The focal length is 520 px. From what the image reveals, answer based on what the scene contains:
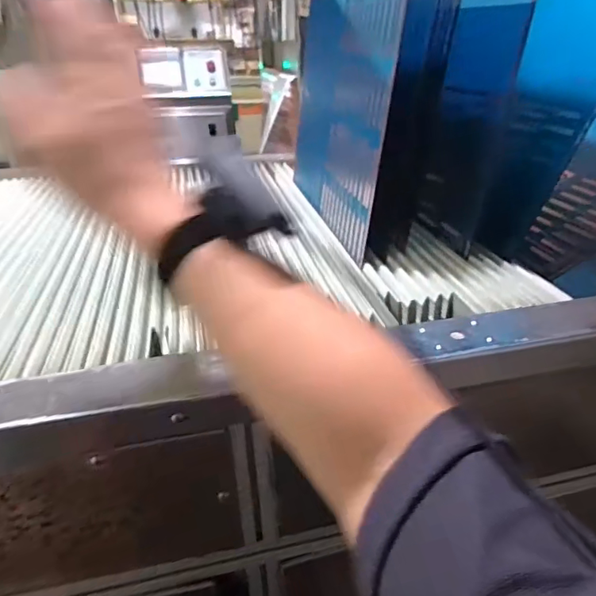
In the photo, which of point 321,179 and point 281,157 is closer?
point 321,179

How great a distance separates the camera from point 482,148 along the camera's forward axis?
25.56 inches

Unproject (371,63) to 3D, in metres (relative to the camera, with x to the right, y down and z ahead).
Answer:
(0.082, -0.260, 0.581)

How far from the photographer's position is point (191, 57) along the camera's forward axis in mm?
2373

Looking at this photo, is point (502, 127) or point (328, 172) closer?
point (502, 127)

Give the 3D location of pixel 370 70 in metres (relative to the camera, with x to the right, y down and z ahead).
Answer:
(0.082, -0.254, 0.585)

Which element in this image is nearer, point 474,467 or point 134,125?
point 474,467

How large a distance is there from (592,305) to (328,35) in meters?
0.521

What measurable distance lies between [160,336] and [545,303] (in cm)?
37.0

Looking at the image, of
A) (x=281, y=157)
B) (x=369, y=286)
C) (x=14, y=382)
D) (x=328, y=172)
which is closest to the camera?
(x=14, y=382)

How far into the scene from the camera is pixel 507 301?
0.508 m

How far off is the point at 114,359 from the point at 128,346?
0.019 meters

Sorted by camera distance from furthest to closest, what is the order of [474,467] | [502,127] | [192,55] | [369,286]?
1. [192,55]
2. [502,127]
3. [369,286]
4. [474,467]

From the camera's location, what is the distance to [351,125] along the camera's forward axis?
659 mm

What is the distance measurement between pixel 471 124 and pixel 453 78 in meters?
0.058

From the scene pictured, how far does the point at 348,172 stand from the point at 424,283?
0.196 metres

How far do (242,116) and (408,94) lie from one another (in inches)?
81.52

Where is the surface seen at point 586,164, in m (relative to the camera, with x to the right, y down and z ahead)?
(0.454, -0.210, 0.790)

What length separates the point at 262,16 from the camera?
5.286 ft

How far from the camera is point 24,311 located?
524 millimetres

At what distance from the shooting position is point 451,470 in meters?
0.237

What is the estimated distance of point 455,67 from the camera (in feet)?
2.051

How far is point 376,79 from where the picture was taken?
566mm
